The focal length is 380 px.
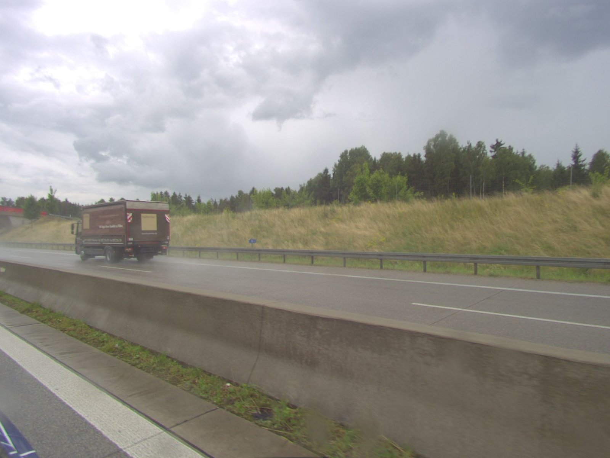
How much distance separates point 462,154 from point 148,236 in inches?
2780

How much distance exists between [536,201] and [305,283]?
14696mm

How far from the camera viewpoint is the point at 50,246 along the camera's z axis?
47578mm

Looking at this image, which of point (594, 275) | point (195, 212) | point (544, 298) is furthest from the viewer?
point (195, 212)

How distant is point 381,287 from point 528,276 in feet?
19.1

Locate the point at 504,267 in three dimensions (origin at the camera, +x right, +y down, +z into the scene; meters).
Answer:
(8.45, 1.58, 16.26)

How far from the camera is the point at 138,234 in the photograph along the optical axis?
61.6 ft

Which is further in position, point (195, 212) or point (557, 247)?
point (195, 212)

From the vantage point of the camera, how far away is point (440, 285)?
36.4 ft

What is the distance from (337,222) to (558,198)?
41.6ft

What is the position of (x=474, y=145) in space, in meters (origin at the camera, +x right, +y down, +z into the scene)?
(31.00, -14.78, 69.91)

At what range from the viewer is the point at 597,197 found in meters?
18.2

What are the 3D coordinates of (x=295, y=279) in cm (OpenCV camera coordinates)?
(-32, 165, 1269)

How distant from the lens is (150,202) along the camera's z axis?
19.3 m

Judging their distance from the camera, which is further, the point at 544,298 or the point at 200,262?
the point at 200,262

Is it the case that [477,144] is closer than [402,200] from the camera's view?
No

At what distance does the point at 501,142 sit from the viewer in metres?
69.1

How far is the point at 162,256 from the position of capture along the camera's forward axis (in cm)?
1978

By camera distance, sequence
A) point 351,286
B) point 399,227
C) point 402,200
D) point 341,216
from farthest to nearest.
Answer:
point 341,216
point 402,200
point 399,227
point 351,286

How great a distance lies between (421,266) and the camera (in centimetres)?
1791

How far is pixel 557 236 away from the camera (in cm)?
1707

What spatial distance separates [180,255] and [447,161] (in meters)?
64.4

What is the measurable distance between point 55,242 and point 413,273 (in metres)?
55.7
